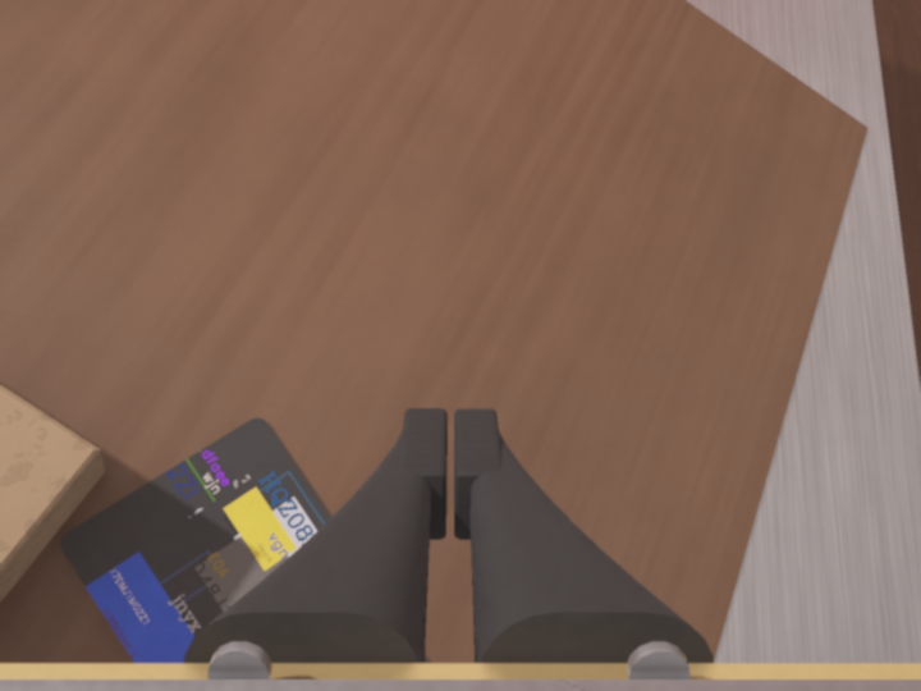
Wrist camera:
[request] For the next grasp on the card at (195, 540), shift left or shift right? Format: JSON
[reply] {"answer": "left"}
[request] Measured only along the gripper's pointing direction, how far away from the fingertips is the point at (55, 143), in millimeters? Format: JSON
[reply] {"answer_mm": 105}
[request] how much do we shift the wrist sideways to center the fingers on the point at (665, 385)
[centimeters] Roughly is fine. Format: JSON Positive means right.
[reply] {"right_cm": 7}
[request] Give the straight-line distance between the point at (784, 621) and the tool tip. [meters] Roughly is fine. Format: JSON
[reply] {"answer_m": 0.17}
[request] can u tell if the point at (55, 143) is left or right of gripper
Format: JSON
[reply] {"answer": "left"}
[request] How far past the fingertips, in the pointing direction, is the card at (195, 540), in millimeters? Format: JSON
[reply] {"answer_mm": 55}
